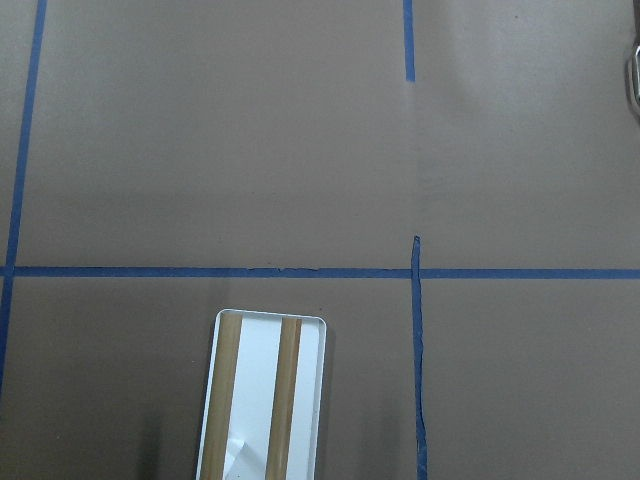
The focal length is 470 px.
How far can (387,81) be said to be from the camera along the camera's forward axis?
0.498 m

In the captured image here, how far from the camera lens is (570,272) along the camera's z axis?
18.41 inches

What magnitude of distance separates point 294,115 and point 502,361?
1.064 ft

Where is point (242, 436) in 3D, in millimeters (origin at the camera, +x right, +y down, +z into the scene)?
(-73, 181, 434)

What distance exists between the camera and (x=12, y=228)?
46.5cm

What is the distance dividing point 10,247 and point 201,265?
0.628ft

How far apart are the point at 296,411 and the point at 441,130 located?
0.319 m

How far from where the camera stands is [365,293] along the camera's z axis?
46.0 cm

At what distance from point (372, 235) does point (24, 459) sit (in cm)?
39.0

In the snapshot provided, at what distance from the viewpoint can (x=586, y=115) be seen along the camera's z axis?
495mm

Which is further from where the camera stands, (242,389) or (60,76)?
(60,76)

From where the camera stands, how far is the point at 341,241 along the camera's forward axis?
18.45 inches

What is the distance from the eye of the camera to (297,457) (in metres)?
0.432

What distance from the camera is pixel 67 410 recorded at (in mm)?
437

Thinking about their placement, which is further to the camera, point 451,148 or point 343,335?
point 451,148

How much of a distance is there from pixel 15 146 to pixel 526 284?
54.0cm

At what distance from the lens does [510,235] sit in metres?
0.472

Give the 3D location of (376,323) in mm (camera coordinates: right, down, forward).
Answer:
(55, 79, 455)

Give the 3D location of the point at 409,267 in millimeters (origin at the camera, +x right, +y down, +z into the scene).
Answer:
(89, 25, 465)

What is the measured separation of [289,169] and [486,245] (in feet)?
0.705
